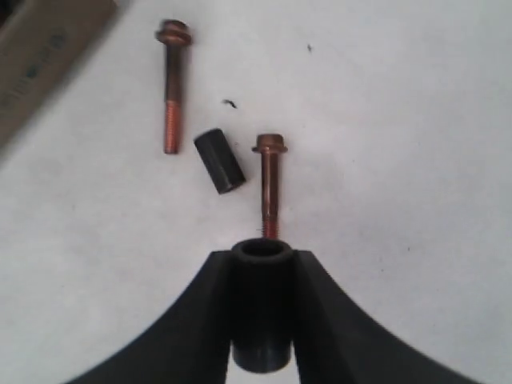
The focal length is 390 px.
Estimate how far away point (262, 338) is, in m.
0.104
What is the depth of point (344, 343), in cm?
7.0
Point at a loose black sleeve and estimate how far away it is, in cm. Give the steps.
Pixel: (220, 160)
Edge pixels: (205, 132), (234, 189)
Apparent size = sqrt((234 - 205)**2 + (189 - 132)**2) = 64 px
Real size ~ 3.4 cm
Distance = focal length * real size / apparent size = 390 * 3.4 / 64 = 20.7 cm
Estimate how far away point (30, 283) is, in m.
0.216
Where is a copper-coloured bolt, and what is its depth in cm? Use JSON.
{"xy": [270, 182], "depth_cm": 21.0}
